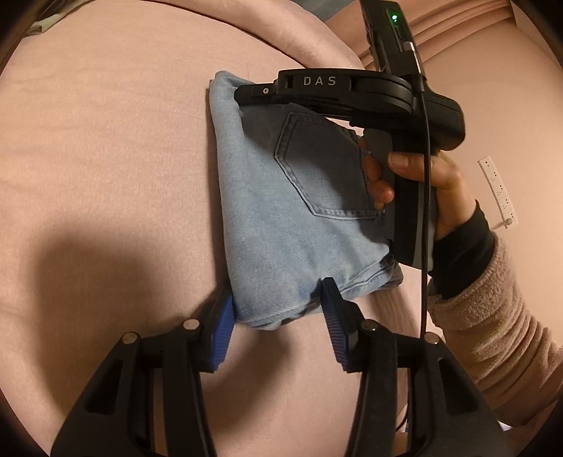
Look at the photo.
camera depth of the pink bed sheet at 106,158: 3.5 inches.
the pink bed sheet at 106,158 ↔ the folded light-blue denim pants at 282,218 distance: 4.6 inches.
the folded light-blue denim pants at 282,218 z-depth: 5.4 inches.
the spot at 161,120 z distance from camera: 4.6 inches.
spatial distance the spot at 282,324 to the spot at 292,49: 16.9 inches.
measured depth of the spot at 322,346: 5.4 inches.
Euclidean distance the spot at 322,346 to the spot at 162,83: 9.4 inches.
